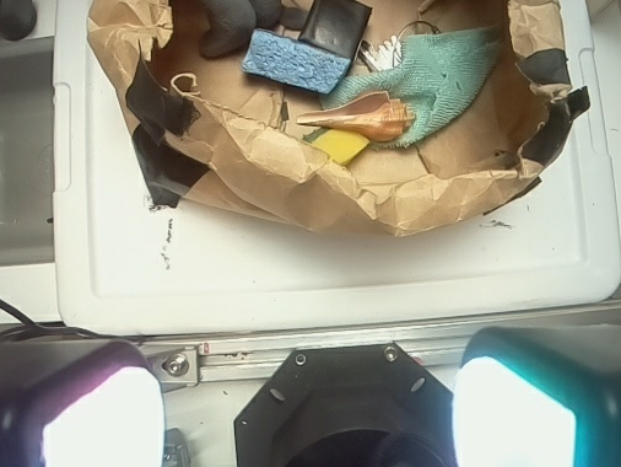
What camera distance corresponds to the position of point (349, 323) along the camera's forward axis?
282 millimetres

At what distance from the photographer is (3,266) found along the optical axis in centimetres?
29.1

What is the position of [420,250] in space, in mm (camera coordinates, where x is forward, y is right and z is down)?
(284, 76, 12)

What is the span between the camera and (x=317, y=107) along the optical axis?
0.281 metres

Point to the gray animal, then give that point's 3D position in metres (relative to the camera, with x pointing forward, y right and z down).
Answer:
(230,7), at (0.247, -0.051, -0.143)

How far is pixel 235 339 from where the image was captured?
0.285 meters

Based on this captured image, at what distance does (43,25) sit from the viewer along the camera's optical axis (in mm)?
295

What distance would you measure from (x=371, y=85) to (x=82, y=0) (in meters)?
0.232

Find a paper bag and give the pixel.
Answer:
(277, 175)

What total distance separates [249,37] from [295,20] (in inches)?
1.47

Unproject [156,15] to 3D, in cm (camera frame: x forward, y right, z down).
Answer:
(20.8, -8.3, -11.8)

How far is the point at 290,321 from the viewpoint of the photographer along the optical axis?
28.1 centimetres

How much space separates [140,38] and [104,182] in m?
0.120

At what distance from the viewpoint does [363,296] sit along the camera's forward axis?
11.12 inches

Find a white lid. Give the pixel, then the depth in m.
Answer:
[328, 259], 0.282 m

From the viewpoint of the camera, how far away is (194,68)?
0.280m

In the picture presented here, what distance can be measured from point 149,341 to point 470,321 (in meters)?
0.229
